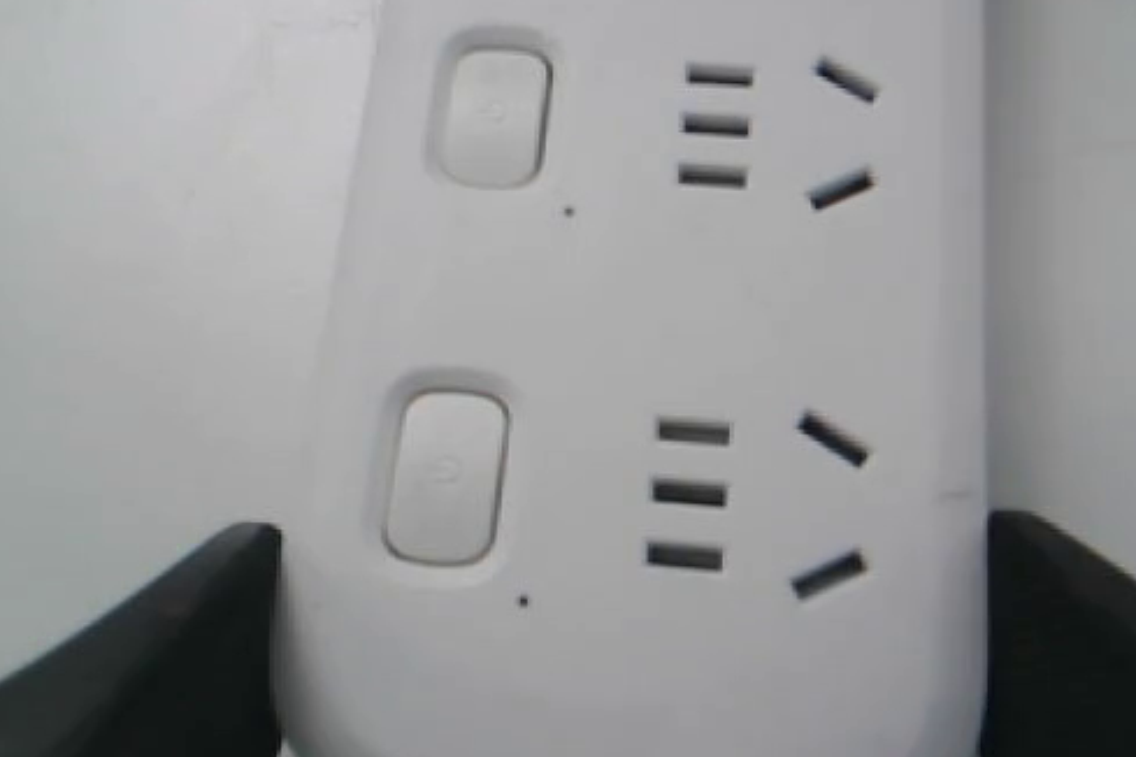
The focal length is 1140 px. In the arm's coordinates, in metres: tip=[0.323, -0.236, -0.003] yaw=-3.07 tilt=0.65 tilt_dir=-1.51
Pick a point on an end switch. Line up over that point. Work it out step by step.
End switch: pixel (449, 472)
Spot straight below the gripper: (630, 652)
Gap right in the picture ≈ -0.017 m
Gap up in the picture ≈ 0.015 m
Picture right, in the arm's axes = (cos(yaw), sin(yaw)) = (cos(-3.07), sin(-3.07)) = (-0.997, -0.072)
Picture up, in the arm's axes = (-sin(yaw), cos(yaw)) = (0.072, -0.997)
Move = gap right × picture right + gap up × picture up = -0.017 × (-0.997, -0.072) + 0.015 × (0.072, -0.997) = (0.018, -0.014) m
Goal = tip + move = (0.323, -0.236) + (0.018, -0.014) = (0.341, -0.250) m
Length of the move = √(0.018² + (-0.014)²) = 0.023 m
Already lined up (within 0.02 m)? 0.023 ≥ 0.02, so no
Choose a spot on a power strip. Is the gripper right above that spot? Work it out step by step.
Power strip: pixel (646, 303)
Spot straight below the gripper: (630, 652)
Gap right in the picture ≈ 0.001 m
Gap up in the picture ≈ 0.032 m
Picture right, in the arm's axes = (cos(yaw), sin(yaw)) = (cos(-3.07), sin(-3.07)) = (-0.997, -0.072)
Picture up, in the arm's axes = (-sin(yaw), cos(yaw)) = (0.072, -0.997)
Move = gap right × picture right + gap up × picture up = 0.001 × (-0.997, -0.072) + 0.032 × (0.072, -0.997) = (0.001, -0.032) m
Goal = tip + move = (0.323, -0.236) + (0.001, -0.032) = (0.324, -0.268) m
Length of the move = √(0.001² + (-0.032)²) = 0.032 m
Lined up (within 0.02 m)? 0.032 ≥ 0.02, so no
